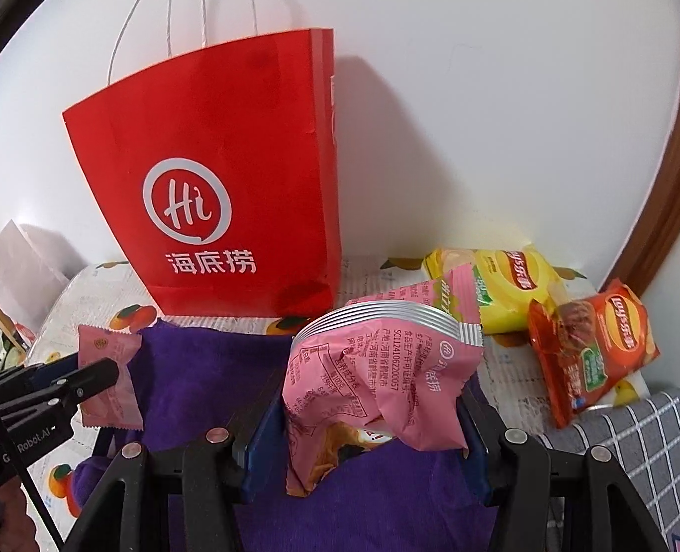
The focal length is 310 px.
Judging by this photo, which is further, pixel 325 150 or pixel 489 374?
pixel 489 374

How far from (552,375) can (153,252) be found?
1.303 feet

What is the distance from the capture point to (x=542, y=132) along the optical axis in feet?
0.85

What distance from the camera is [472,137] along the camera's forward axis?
0.28 metres

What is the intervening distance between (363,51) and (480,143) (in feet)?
0.51

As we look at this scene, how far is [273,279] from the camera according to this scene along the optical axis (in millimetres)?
278

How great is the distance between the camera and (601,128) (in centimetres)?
23.4

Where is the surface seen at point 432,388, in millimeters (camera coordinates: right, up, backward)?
(27, -33, -84)

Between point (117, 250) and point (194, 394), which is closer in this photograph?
point (194, 394)

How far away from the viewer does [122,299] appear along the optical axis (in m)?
0.36

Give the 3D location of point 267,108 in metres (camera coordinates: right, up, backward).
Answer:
(-0.048, 0.107, -0.170)

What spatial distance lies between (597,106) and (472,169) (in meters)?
0.19

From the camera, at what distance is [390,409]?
8.1 centimetres

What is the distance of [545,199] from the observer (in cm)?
31.8

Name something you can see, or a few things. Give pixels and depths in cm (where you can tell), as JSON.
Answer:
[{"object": "purple cloth", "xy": [201, 376], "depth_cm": 26.5}, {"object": "grey checked cloth", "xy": [649, 456]}, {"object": "orange-red crisp bag", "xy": [594, 346], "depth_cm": 21.0}, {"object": "yellow crisp bag", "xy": [505, 282], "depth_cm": 28.6}, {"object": "tall red paper bag", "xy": [221, 183], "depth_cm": 20.7}, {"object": "larger crumpled pink snack bag", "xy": [375, 371], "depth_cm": 8.5}]

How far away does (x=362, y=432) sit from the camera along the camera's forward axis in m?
0.10

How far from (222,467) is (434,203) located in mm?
342

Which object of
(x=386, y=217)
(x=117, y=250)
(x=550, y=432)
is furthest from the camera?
(x=117, y=250)
